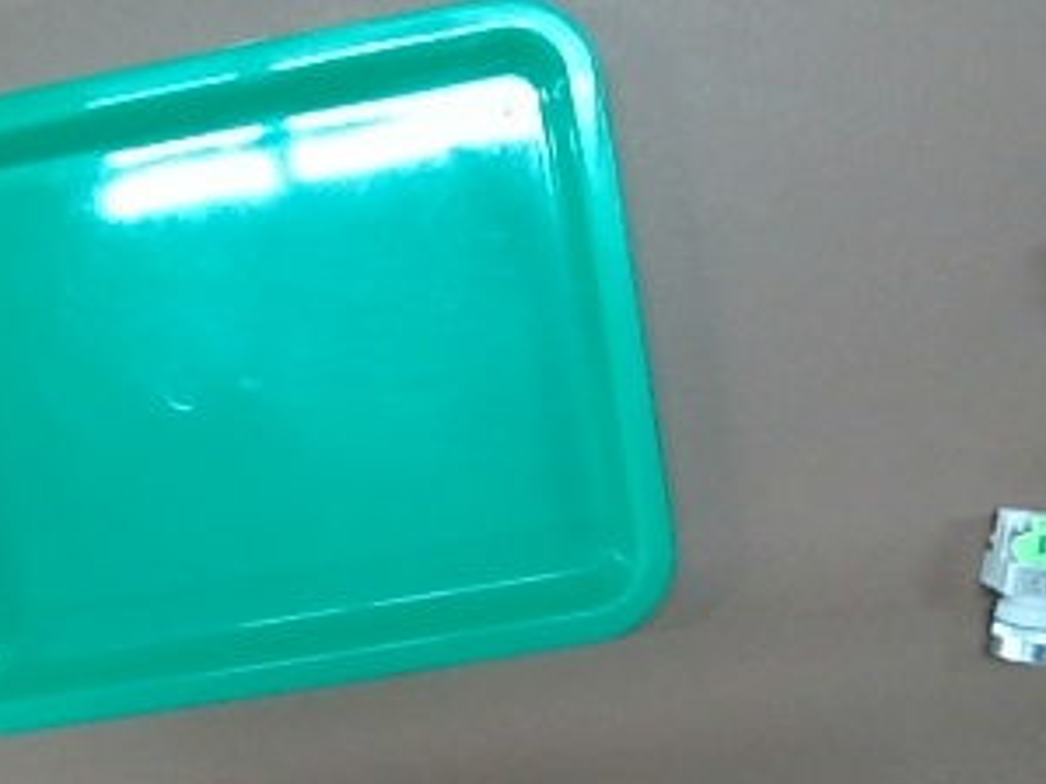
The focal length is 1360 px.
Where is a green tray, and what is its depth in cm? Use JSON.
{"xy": [246, 355], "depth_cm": 58.8}
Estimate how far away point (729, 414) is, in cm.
57.9
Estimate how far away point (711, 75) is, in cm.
55.8
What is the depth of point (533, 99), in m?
0.560
